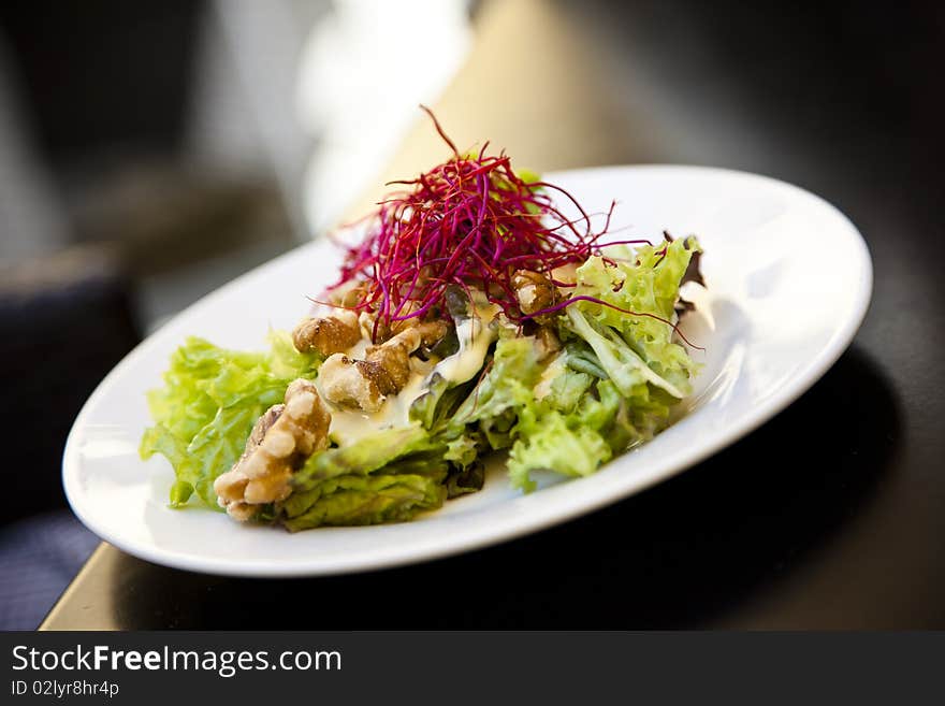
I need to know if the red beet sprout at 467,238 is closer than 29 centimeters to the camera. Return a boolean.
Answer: False
